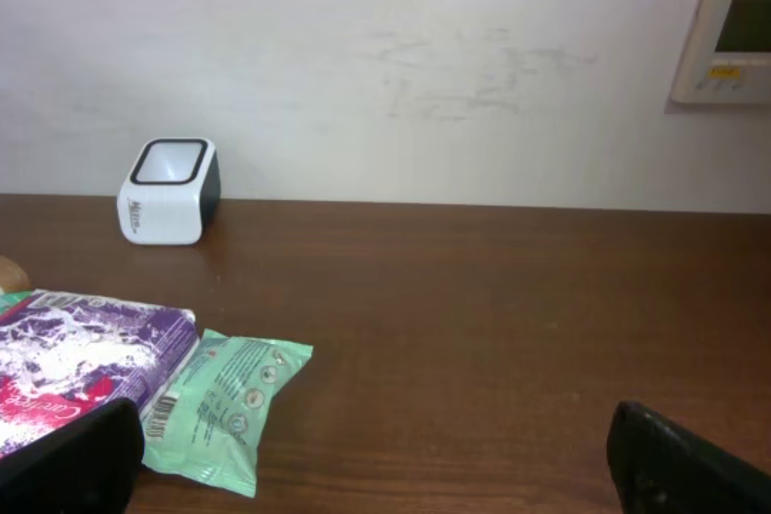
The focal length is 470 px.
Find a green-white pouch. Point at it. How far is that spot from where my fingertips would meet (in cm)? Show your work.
Where the fingertips would meet: at (369, 425), depth: about 9.5 cm
Green-white pouch: at (207, 416), depth: about 26.0 cm
Ahead = object depth - fingertip depth = 26.0 - 9.5 = 16.5 cm
Right of the fingertips: about -9.1 cm
Down from the fingertips: about 5.6 cm
Straight-line distance = sqrt(ahead^2 + right^2 + down^2) = sqrt(16.5^2 + (-9.1)^2 + 5.6^2) = 19.7 cm
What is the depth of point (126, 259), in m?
0.496
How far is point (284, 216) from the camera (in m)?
0.591
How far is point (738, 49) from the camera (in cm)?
50.4
